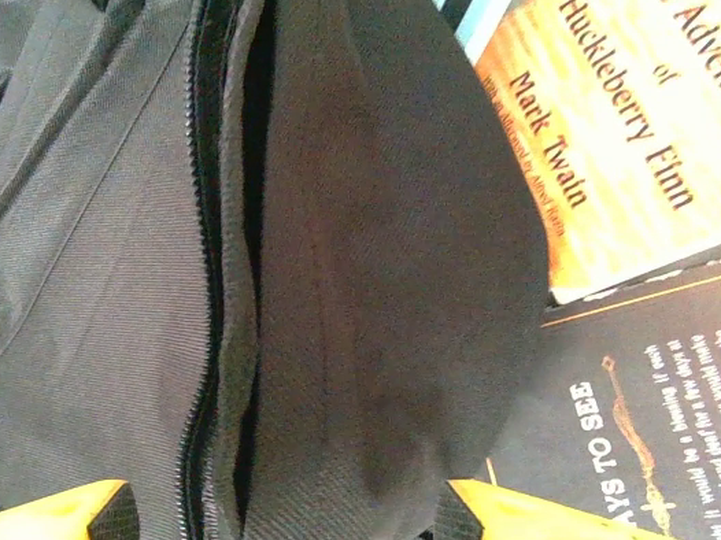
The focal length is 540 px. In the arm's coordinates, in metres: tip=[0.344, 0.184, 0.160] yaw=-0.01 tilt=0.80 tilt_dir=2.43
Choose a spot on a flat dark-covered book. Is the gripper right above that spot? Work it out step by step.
Flat dark-covered book: pixel (627, 422)
Spot straight below the gripper: (381, 466)
Offset right in the image ≈ 0.037 m
Offset up in the image ≈ -0.003 m
Image right, in the arm's axes = (cos(yaw), sin(yaw)) = (cos(-0.01), sin(-0.01)) = (1.000, -0.010)
Image up, in the arm's axes = (-sin(yaw), cos(yaw)) = (0.010, 1.000)
Move = offset right × image right + offset up × image up = 0.037 × (1.000, -0.010) + (-0.003) × (0.010, 1.000) = (0.037, -0.003) m
Goal = tip + move = (0.344, 0.184) + (0.037, -0.003) = (0.381, 0.181) m
Distance to move = √(0.037² + (-0.003)²) = 0.037 m
Lined up (within 0.02 m)? 0.037 ≥ 0.02, so no
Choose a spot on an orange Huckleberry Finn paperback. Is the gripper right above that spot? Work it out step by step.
Orange Huckleberry Finn paperback: pixel (613, 148)
Spot straight below the gripper: (381, 466)
Offset right in the image ≈ 0.036 m
Offset up in the image ≈ 0.087 m
Image right, in the arm's axes = (cos(yaw), sin(yaw)) = (cos(-0.01), sin(-0.01)) = (1.000, -0.010)
Image up, in the arm's axes = (-sin(yaw), cos(yaw)) = (0.010, 1.000)
Move = offset right × image right + offset up × image up = 0.036 × (1.000, -0.010) + 0.087 × (0.010, 1.000) = (0.037, 0.087) m
Goal = tip + move = (0.344, 0.184) + (0.037, 0.087) = (0.381, 0.271) m
Distance to move = √(0.037² + 0.087²) = 0.095 m
Lined up (within 0.02 m)? 0.095 ≥ 0.02, so no
